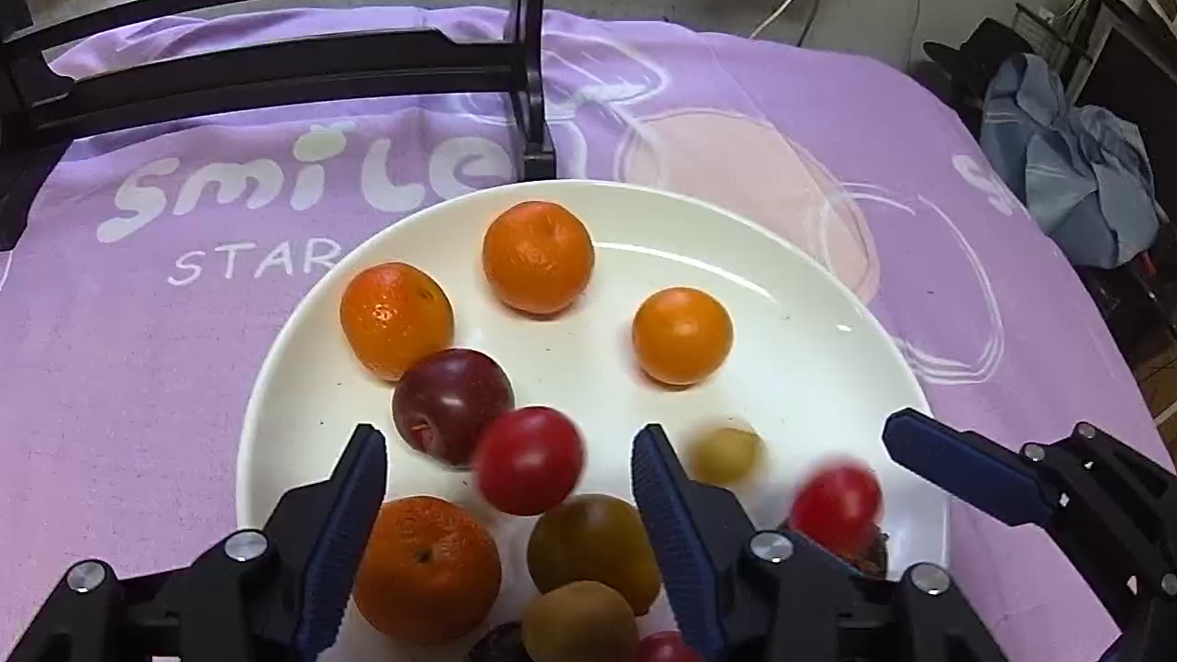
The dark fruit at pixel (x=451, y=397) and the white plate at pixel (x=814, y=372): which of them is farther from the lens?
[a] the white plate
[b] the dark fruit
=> a
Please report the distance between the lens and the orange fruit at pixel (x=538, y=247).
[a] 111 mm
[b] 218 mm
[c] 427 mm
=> b
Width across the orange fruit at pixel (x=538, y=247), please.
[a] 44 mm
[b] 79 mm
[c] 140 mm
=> a
